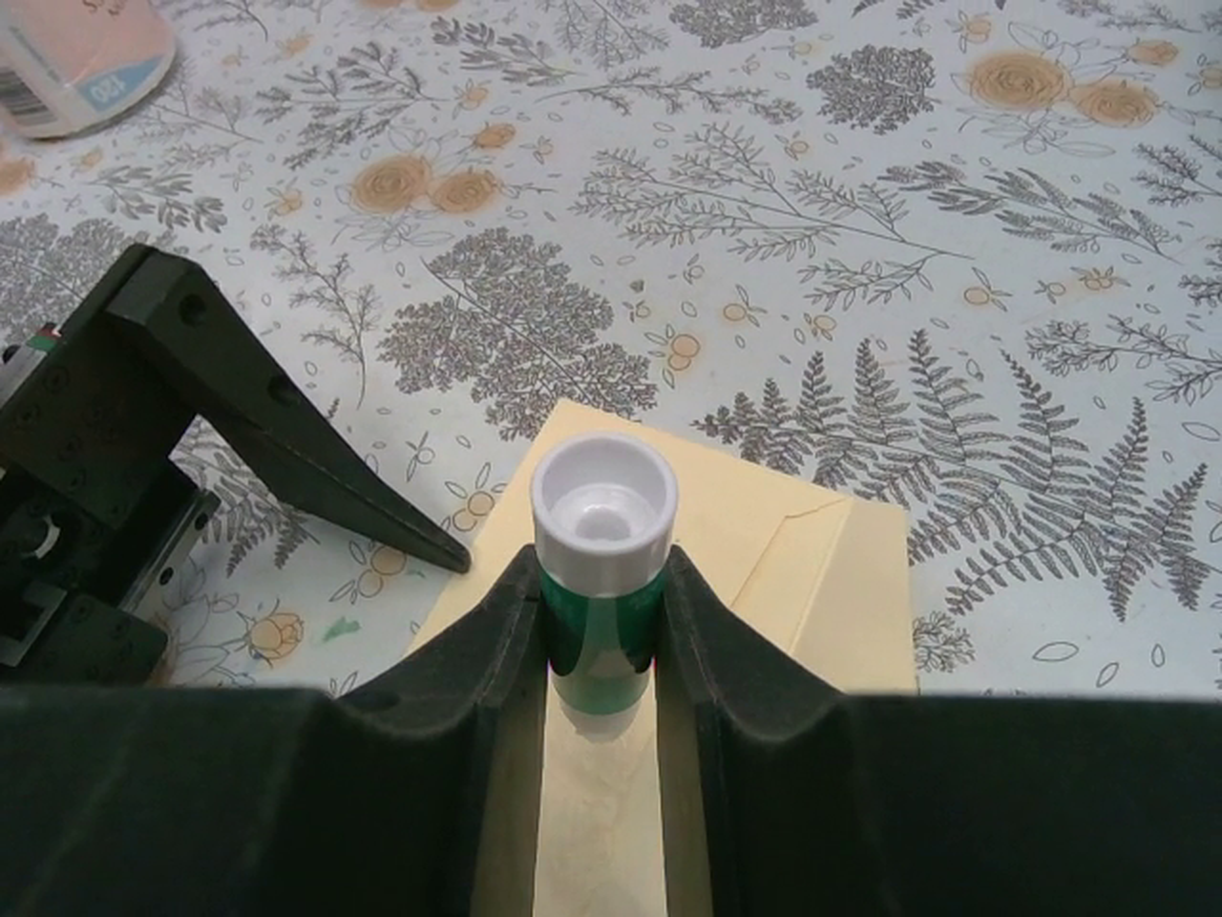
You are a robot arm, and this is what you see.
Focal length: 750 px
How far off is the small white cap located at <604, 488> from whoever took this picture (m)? 0.103 meters
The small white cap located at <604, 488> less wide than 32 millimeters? yes
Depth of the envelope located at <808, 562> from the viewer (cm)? 23.5 centimeters
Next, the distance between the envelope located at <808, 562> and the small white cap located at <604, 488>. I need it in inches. 5.8 inches
